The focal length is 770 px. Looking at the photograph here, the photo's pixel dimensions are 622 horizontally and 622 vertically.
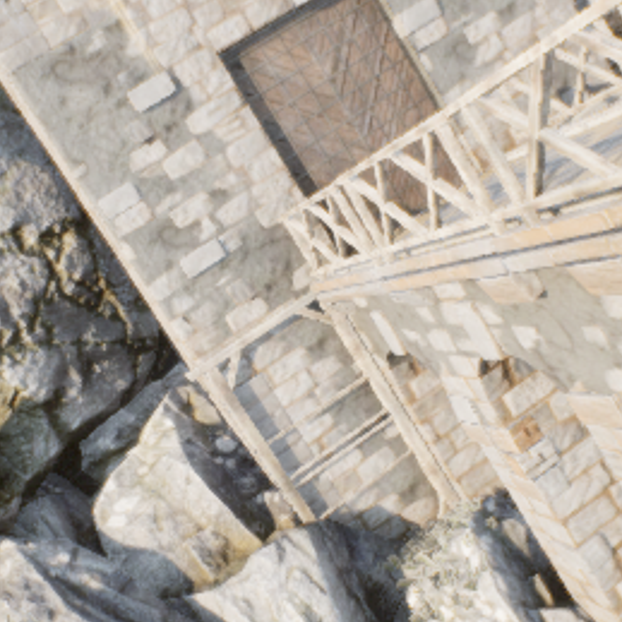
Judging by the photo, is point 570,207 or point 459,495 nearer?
point 570,207

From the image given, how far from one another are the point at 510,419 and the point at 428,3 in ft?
24.6

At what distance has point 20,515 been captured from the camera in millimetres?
12487

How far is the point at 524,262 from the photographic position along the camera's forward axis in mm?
6647

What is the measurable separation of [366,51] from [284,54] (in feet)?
4.70

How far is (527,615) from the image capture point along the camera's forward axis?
434 inches

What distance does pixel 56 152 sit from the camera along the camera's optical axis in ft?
40.2

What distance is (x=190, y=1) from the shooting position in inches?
495

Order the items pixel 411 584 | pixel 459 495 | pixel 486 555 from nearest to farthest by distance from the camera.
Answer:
pixel 486 555 < pixel 411 584 < pixel 459 495

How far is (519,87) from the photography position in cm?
1268

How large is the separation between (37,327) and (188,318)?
9.03 feet

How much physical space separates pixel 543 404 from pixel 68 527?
26.1ft

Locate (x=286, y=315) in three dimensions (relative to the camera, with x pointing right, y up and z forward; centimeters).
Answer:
(-44, -12, 1259)

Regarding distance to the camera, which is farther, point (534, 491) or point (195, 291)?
point (195, 291)

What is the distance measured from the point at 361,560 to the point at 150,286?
18.7 feet

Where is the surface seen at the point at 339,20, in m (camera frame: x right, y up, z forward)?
(0.42, 4.84, 13.43)

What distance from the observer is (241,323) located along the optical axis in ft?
41.3

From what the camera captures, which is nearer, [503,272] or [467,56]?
[503,272]

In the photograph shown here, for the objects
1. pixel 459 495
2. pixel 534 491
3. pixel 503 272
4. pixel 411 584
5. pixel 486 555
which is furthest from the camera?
pixel 459 495

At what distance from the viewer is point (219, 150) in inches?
496

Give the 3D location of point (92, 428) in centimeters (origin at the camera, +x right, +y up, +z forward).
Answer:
(-399, -216, 1351)

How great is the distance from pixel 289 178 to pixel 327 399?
12.2ft

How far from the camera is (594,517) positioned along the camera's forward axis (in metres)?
10.1
